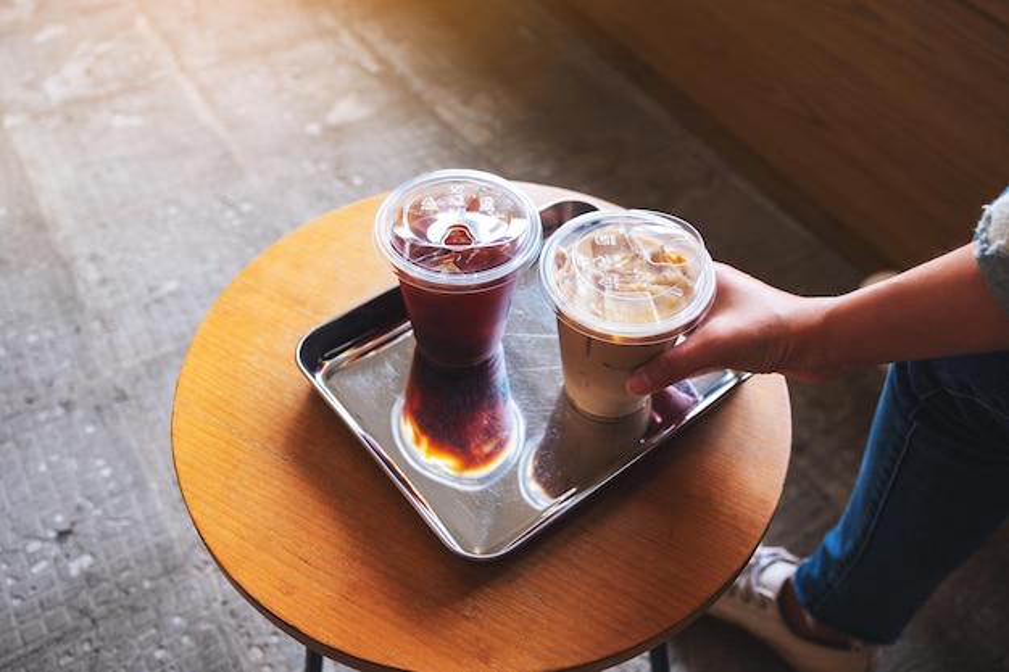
Q1. How wide must the gripper open to fit around the stainless steel tray located at (516, 402)?
A1. About 22.0 cm.

